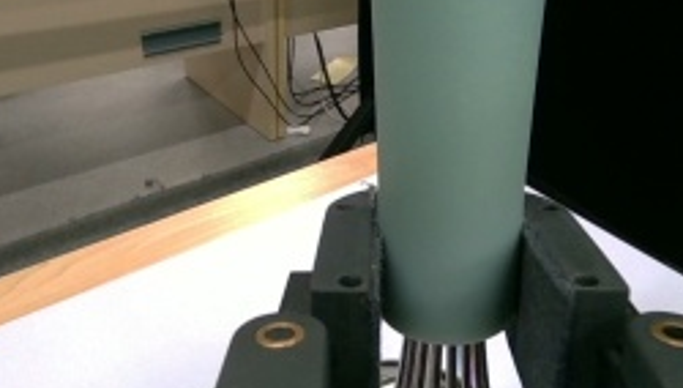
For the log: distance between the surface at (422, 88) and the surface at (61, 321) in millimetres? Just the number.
436

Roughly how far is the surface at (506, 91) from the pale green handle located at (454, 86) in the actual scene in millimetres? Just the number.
7

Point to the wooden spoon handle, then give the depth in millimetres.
not in this picture

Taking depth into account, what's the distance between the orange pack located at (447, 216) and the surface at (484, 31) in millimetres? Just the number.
not found

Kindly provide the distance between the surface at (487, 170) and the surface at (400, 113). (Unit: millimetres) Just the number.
15

